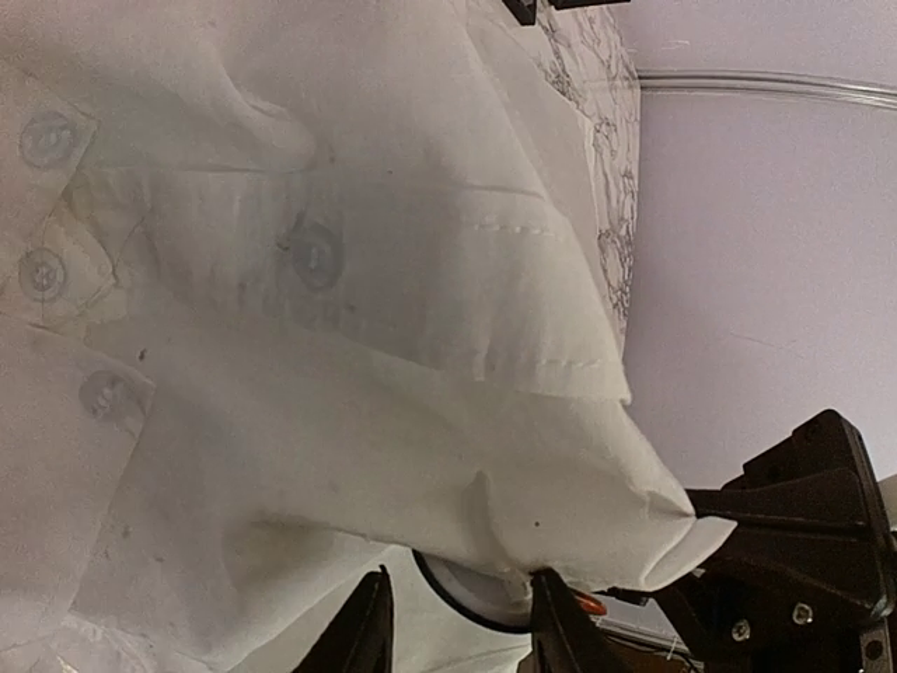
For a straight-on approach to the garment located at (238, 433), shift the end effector 6.8 centimeters left and 0.7 centimeters up.
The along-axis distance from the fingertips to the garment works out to 4.7 centimeters.
